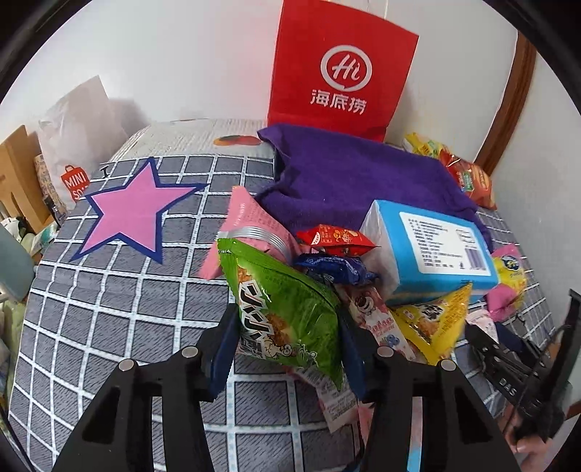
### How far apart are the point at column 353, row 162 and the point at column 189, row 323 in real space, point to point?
Just about 327 mm.

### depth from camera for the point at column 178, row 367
I'd say 63 mm.

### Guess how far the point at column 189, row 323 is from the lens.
The depth is 155 mm.

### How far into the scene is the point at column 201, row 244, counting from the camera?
Roughly 202 mm from the viewpoint.

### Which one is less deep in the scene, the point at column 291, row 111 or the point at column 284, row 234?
The point at column 284, row 234, I think.

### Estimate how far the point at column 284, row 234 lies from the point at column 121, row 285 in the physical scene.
153 mm

